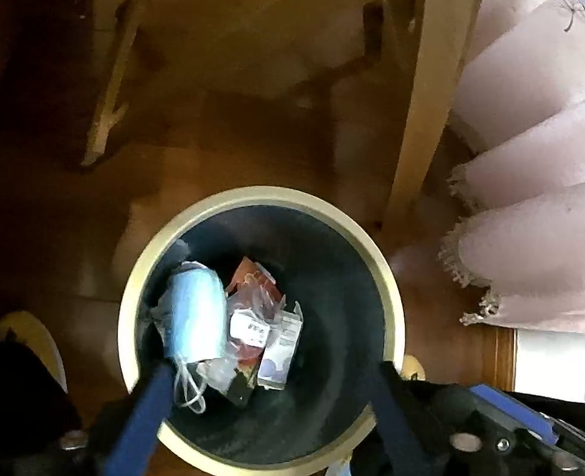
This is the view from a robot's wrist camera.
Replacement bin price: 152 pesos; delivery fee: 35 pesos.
If you measured from the camera, would pixel (76, 177) or the light blue face mask seen at (195, 316) be closer? the light blue face mask seen at (195, 316)
i need the depth for pixel (416, 157)
I need it in inches. 14.4 in
Of the pink fringed cloth seen at (566, 240) and pixel (266, 107), is the latter farther from the camera? yes
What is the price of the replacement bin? 152 pesos
From pixel (73, 39), how far is the pink fringed cloth seen at (566, 240)? I need it in inches. 32.8 in
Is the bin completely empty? No, there is some rubbish at the bottom of it.
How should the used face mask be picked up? Grip it gently by its ear loops or an edge, and avoid touching the rest of it.
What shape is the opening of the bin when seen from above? The opening of the bin is round.
